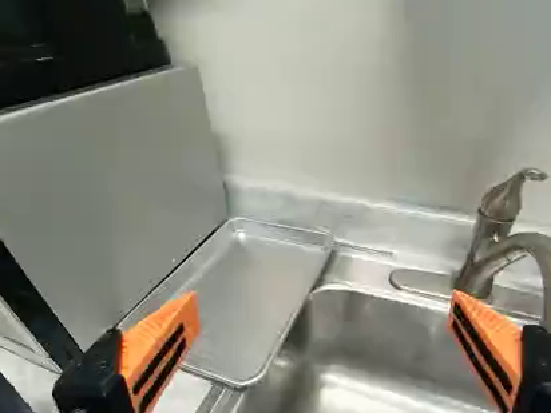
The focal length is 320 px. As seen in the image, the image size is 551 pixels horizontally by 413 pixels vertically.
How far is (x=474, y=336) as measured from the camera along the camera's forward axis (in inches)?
5.34

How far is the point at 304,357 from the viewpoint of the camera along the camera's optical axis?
54.2cm

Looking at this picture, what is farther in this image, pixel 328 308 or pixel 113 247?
pixel 328 308

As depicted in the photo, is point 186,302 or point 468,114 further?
point 468,114

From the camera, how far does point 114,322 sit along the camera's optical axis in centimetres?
47.5

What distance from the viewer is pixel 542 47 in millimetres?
380

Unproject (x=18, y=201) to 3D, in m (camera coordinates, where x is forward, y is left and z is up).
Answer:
(0.347, 0.247, 0.003)

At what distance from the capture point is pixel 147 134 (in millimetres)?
477

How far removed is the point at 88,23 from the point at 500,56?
51.4cm

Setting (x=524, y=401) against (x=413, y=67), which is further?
(x=413, y=67)

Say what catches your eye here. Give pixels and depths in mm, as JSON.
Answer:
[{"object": "sink", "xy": [351, 362], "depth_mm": 578}]

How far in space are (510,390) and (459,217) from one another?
48.4 centimetres

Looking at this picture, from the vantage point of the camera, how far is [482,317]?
13.4cm

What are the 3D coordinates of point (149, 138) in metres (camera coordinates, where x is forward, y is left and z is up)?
(0.480, 0.171, 0.092)

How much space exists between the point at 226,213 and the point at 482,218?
47.7 cm

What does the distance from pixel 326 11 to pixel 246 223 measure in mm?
410

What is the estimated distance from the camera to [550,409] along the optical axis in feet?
0.293

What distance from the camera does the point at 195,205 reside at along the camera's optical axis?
23.48 inches
